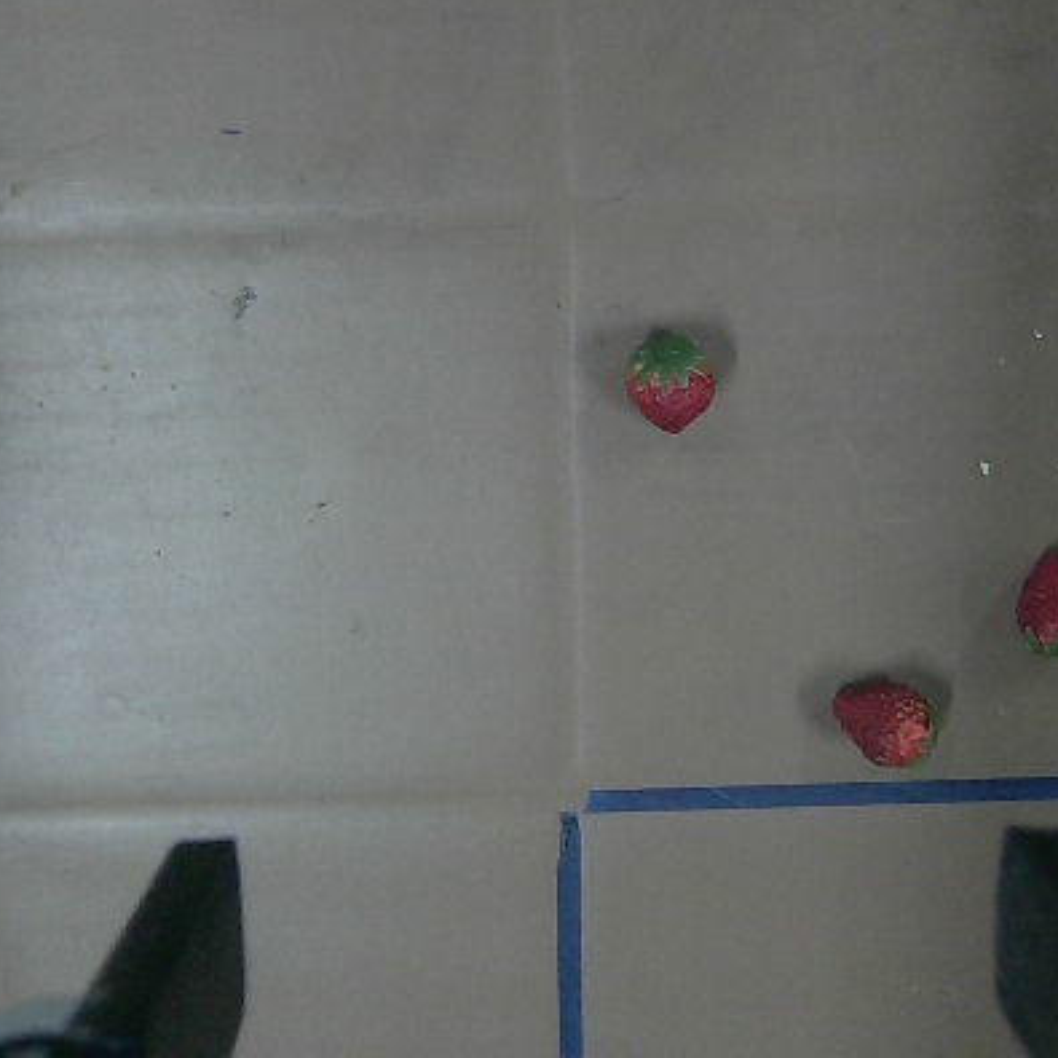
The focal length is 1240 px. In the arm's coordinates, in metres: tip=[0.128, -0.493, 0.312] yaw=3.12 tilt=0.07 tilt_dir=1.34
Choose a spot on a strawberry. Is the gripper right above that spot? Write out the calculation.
Strawberry: pixel (670, 387)
Spot straight below the gripper: (566, 433)
Gap right in the picture ≈ 0.037 m
Gap up in the picture ≈ 0.021 m
Picture right, in the arm's axes = (cos(yaw), sin(yaw)) = (cos(3.12), sin(3.12)) = (-1.000, 0.022)
Picture up, in the arm's axes = (-sin(yaw), cos(yaw)) = (-0.022, -1.000)
Move = gap right · picture right + gap up · picture up = 0.037 · (-1.000, 0.022) + 0.021 · (-0.022, -1.000) = (-0.037, -0.020) m
New position = tip + move = (0.128, -0.493) + (-0.037, -0.020) = (0.091, -0.513) m
Length of the move = √((-0.037)² + (-0.020)²) = 0.042 m
Lined up (within 0.02 m)? 0.042 ≥ 0.02, so no
